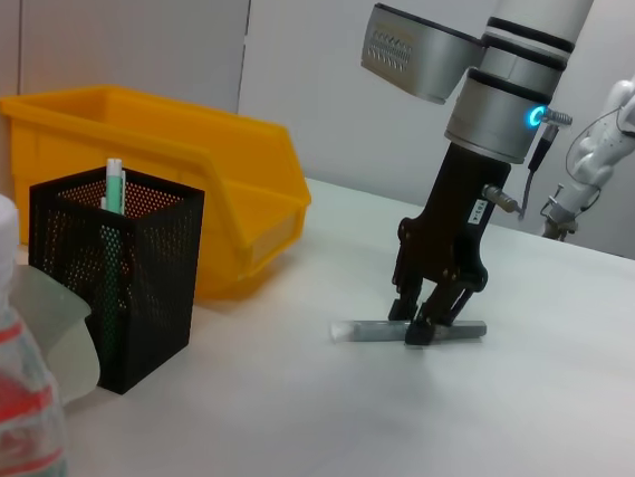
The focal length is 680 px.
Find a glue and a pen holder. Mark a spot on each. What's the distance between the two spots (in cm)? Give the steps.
Glue: pixel (363, 331), depth ≈ 49.5 cm
Pen holder: pixel (133, 275), depth ≈ 37.1 cm
Difference across the image ≈ 14.2 cm
Depth difference = 49.5 - 37.1 = 12.4 cm
Total distance = √(difference across the image² + depth difference²) = √(14.2² + 12.4²) = 18.9 cm
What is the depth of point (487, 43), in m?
0.416
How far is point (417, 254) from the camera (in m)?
0.483
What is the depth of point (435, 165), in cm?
88.5
